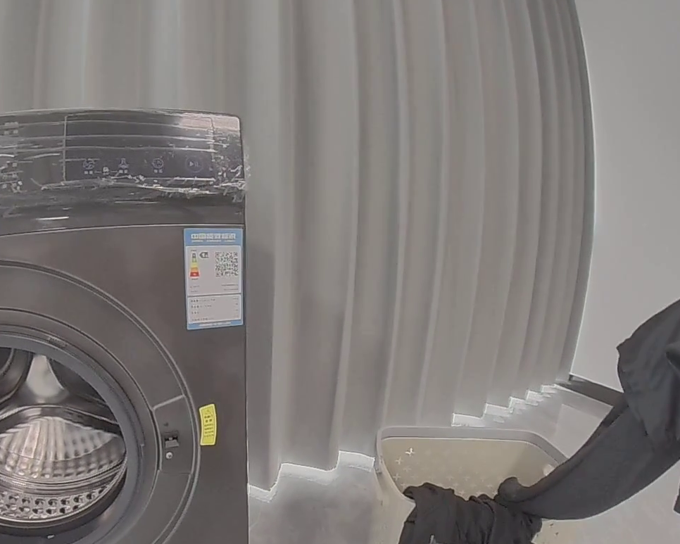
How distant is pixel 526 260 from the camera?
1.57 metres

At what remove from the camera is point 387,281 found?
3.652 feet

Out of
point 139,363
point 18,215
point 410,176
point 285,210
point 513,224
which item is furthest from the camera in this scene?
point 513,224

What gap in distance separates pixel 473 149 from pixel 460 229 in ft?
0.91

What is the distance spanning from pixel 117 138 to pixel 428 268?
3.387ft

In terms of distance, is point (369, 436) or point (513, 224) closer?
point (369, 436)

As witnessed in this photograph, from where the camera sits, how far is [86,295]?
0.31 meters

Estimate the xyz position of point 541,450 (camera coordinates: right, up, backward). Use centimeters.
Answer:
(43.4, -33.4, -67.1)

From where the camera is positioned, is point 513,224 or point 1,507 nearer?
point 1,507

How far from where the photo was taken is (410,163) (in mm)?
1108

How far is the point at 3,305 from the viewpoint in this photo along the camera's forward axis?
0.862 feet

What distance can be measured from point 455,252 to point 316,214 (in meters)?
0.56

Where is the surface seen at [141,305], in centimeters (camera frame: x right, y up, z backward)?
(-20.1, -2.7, -33.9)

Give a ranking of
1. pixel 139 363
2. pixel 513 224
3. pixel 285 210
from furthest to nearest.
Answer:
pixel 513 224, pixel 285 210, pixel 139 363

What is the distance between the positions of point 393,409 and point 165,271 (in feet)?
3.50

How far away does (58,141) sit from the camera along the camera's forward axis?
28.5 centimetres

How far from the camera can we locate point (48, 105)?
63.0 cm

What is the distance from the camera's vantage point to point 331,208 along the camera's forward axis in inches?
38.96

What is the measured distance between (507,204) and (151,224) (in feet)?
4.57

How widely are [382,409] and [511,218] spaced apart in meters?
0.89

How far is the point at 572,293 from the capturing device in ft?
6.46

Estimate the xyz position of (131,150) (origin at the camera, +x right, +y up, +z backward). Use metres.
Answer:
(-0.195, 0.129, -0.325)
